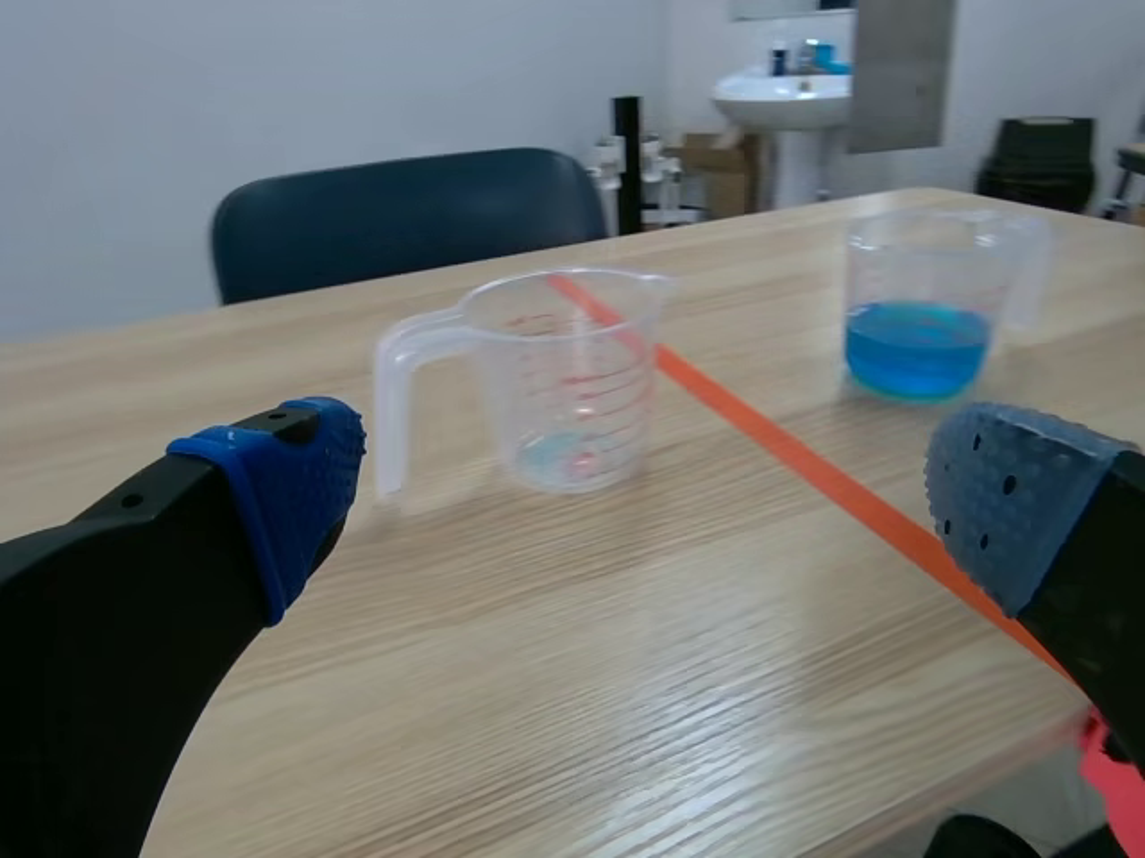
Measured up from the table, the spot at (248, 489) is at 14.6 centimetres.
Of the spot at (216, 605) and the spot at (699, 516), the spot at (216, 605) is higher.
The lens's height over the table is 19.1 centimetres.
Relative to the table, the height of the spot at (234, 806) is 0.0 centimetres.
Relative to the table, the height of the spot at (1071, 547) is 13.5 centimetres.
